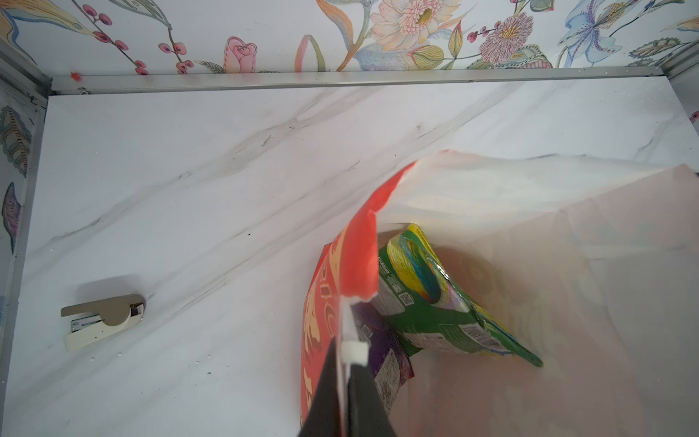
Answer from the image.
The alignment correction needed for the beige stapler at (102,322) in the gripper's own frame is 24.2 centimetres left and 11.2 centimetres down.
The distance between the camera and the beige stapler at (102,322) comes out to 24.3 centimetres.
